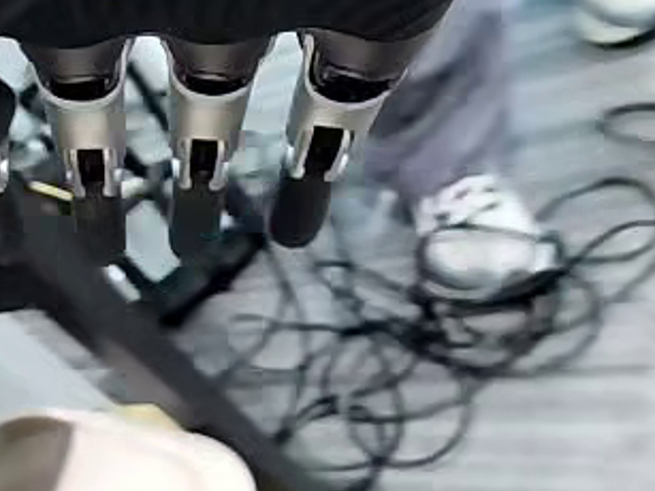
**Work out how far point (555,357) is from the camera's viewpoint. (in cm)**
78.3 centimetres

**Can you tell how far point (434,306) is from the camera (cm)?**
89.6 centimetres

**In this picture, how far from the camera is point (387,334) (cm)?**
90.3 centimetres

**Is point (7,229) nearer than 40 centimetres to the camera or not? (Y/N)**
Y

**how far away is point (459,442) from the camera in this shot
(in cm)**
76.3 centimetres

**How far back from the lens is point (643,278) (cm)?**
80.5 centimetres

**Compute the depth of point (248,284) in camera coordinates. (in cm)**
109.9 centimetres

